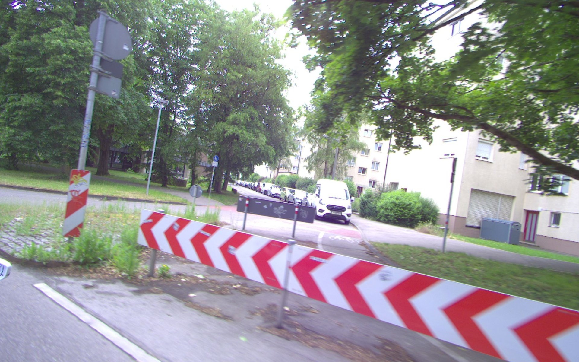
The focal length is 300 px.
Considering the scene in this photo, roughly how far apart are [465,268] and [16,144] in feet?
65.4

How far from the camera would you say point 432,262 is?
741 centimetres

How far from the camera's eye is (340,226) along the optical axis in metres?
15.0

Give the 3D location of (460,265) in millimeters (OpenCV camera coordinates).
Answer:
(4168, 1804, 7296)

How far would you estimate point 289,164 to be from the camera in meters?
78.8

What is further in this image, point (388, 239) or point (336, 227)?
point (336, 227)

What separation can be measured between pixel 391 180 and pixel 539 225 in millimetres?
10872

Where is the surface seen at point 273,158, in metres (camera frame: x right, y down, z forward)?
(-1.28, -2.09, 21.32)

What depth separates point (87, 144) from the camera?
17272mm

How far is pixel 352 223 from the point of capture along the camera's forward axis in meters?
17.1

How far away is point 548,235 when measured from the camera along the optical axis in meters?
19.0

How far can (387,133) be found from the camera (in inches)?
438

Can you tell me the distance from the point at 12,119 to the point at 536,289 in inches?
859

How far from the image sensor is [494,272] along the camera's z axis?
6.68m

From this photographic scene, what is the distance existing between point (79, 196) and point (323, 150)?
3509 cm

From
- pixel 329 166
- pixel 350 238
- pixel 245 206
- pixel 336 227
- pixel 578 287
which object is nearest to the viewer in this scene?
pixel 578 287

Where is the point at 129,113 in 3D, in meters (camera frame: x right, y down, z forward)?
(-10.20, -4.62, 18.86)

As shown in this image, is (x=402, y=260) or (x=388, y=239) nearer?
(x=402, y=260)

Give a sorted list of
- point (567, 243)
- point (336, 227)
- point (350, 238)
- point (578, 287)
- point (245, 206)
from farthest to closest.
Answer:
point (567, 243), point (336, 227), point (350, 238), point (245, 206), point (578, 287)

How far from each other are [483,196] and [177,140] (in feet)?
72.0

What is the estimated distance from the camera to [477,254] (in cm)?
966

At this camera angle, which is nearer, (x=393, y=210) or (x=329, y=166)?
(x=393, y=210)

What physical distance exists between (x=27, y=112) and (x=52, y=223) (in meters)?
13.1
